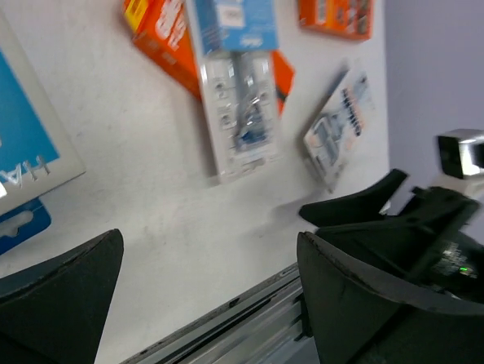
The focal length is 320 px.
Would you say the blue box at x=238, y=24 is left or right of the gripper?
right
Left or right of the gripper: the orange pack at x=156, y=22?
left
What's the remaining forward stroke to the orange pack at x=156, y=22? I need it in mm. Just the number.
183
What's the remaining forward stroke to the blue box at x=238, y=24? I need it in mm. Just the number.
215
